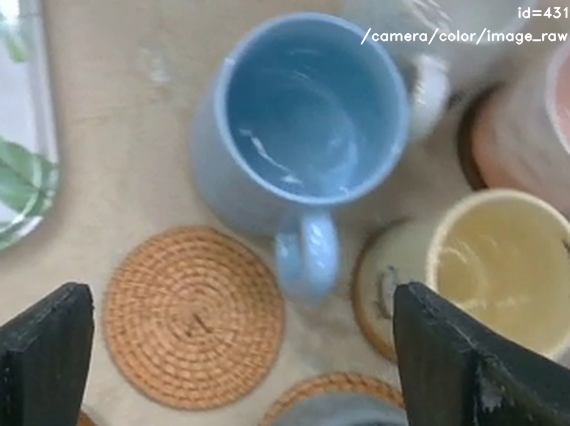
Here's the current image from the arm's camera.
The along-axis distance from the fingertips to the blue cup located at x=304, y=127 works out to 21.1cm.
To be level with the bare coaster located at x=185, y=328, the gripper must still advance 11.0cm.
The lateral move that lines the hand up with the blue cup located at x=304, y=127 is 3.3cm to the right.
